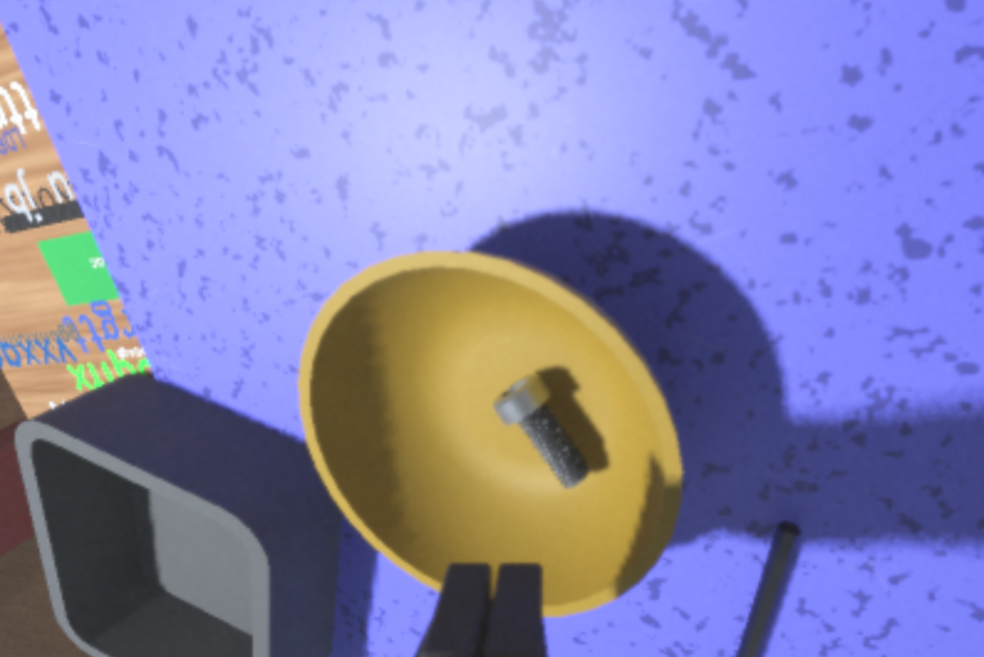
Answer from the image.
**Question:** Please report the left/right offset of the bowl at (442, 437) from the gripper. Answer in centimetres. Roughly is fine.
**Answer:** Roughly 2 cm left for the bowl at (442, 437).

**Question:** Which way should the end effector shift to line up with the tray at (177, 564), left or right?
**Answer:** Should be left.

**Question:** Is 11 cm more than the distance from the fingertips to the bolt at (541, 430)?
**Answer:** Yep.

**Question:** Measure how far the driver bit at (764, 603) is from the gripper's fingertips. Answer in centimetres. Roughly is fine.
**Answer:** Distance is 7 cm.

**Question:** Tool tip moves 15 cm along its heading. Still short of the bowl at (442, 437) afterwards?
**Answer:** Nope.

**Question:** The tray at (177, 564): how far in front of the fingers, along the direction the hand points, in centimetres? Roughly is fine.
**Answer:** About 12 cm.

